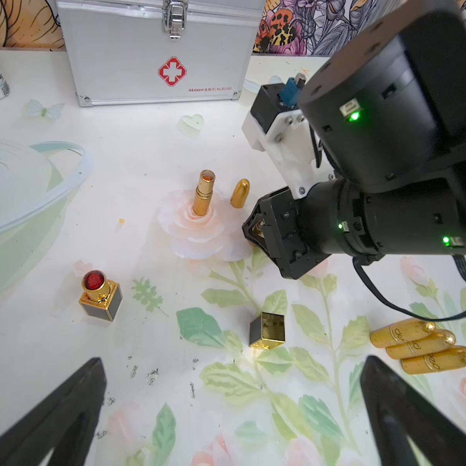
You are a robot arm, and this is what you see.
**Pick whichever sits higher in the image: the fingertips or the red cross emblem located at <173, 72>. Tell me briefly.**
In the image, the red cross emblem located at <173, 72> appears higher than the fingertips.

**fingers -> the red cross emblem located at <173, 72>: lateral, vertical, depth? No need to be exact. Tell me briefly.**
9 centimetres left, 10 centimetres up and 37 centimetres forward, relative to the hand.

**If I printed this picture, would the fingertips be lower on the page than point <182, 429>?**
No.

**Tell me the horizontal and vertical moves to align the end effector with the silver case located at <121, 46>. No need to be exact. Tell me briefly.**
Slide 14 centimetres left and 13 centimetres up.

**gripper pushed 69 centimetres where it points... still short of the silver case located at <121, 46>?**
no

